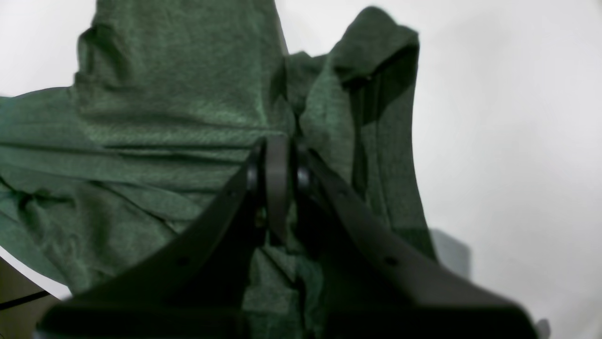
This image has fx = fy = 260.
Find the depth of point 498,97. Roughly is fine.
13 cm
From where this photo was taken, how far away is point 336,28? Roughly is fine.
16 cm
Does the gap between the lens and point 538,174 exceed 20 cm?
No
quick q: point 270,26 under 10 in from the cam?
Yes
